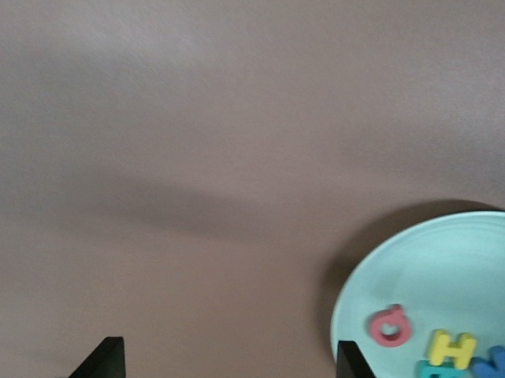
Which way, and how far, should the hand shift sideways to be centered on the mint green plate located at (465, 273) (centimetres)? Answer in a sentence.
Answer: The side offset from the fingertips to the mint green plate located at (465, 273) works out to 17.7cm right.
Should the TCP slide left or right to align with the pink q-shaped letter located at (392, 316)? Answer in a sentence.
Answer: The pink q-shaped letter located at (392, 316) lies to the gripper's right.
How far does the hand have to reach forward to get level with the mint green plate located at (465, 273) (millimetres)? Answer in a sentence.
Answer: The forward distance from the fingertips along the gripper's pointing direction to the mint green plate located at (465, 273) is 119mm.
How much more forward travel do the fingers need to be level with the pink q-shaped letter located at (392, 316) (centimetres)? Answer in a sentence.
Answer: Depth-wise, along the approach, the pink q-shaped letter located at (392, 316) lies in front of the fingers by 12.6cm.
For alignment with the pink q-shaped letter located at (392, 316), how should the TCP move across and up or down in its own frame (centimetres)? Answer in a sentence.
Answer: To line the gripper up with the pink q-shaped letter located at (392, 316) in its own frame, it should move 12.3cm right and 2.5cm down.
